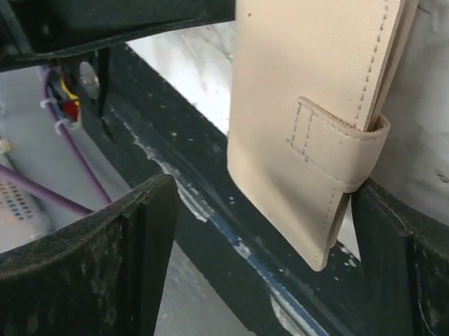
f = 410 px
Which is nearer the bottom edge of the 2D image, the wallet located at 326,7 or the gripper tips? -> the gripper tips
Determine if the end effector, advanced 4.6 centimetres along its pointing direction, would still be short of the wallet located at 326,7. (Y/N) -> N
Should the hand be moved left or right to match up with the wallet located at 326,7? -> right
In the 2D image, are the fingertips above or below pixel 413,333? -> above
